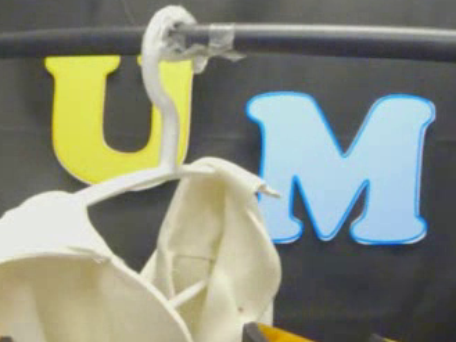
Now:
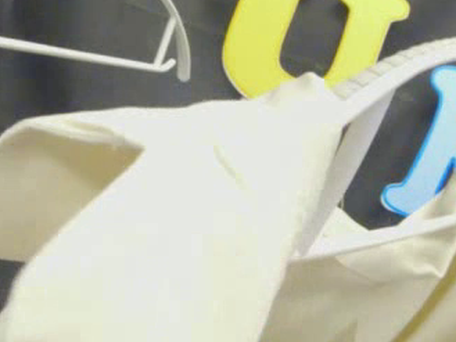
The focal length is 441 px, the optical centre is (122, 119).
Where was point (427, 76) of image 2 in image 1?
[245, 113]
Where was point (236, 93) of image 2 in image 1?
[71, 179]
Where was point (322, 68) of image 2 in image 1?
[144, 136]
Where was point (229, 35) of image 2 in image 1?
[54, 128]
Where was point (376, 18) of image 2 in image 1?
[178, 74]
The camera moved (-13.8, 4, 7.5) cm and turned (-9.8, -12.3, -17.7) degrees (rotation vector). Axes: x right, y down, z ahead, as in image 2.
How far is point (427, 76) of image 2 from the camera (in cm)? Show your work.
Same point in image 1: (245, 113)
Lens distortion: too large to triangulate
Depth by eye ≈ 64.3 cm
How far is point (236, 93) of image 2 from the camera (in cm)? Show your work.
Same point in image 1: (71, 179)
Lens distortion: too large to triangulate
Depth by eye ≈ 83.0 cm
